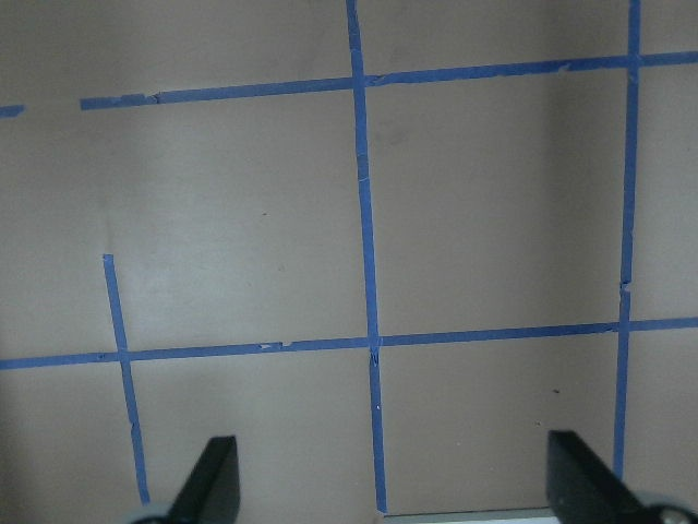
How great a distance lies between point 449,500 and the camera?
52.6 cm

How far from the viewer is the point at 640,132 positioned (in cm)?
44.8

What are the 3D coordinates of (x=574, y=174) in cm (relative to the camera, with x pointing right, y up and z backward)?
(20.1, 7.9, -45.7)

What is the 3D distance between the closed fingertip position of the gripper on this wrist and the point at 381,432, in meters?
0.37

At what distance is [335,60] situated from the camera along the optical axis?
443 mm

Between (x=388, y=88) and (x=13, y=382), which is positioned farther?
(x=13, y=382)

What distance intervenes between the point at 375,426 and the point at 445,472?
0.09 meters

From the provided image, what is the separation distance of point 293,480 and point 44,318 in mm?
298

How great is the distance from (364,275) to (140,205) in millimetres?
219

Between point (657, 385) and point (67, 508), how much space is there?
622 mm

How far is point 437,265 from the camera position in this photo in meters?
0.48

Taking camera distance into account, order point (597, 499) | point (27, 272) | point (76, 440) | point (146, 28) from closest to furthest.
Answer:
point (597, 499)
point (146, 28)
point (27, 272)
point (76, 440)

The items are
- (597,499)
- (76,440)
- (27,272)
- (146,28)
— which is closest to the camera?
(597,499)

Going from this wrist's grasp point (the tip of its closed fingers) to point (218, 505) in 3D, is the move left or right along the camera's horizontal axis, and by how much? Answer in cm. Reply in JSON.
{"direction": "left", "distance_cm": 4.5}

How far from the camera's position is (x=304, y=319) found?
1.610 ft

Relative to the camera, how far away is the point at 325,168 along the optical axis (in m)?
0.46

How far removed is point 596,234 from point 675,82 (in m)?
0.14

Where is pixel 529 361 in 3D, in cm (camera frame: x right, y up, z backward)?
(17.4, -9.7, -49.4)

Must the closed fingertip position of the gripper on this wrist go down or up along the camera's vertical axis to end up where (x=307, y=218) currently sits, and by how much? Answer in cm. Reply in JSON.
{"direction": "up", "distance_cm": 9.8}

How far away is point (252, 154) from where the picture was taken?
46.1 centimetres

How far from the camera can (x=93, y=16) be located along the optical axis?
1.443 ft

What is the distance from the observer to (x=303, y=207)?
18.48 inches

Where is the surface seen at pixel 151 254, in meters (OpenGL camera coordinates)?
(-0.190, 0.007, -0.481)

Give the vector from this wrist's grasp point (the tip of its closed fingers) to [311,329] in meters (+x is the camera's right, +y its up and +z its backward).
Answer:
(-0.051, -0.007, -0.333)

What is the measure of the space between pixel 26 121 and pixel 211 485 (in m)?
0.47

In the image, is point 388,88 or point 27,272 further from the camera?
point 27,272

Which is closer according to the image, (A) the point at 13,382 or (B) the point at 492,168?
(B) the point at 492,168
